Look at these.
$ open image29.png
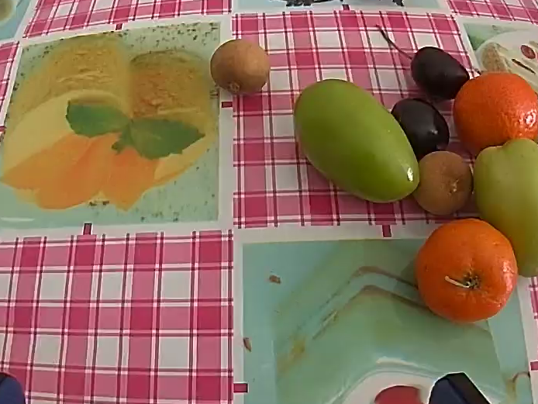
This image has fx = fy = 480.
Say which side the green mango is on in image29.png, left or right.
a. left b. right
b. right
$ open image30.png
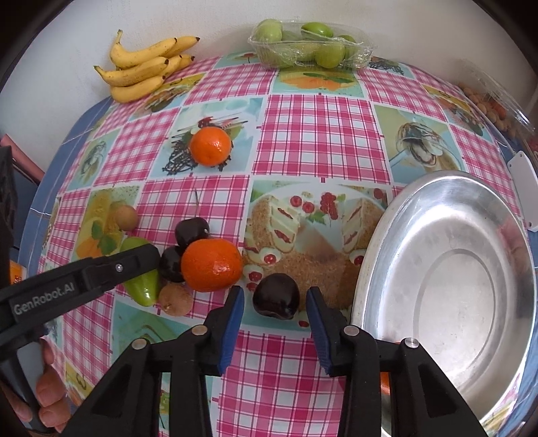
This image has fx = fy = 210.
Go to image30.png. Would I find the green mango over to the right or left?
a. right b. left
b. left
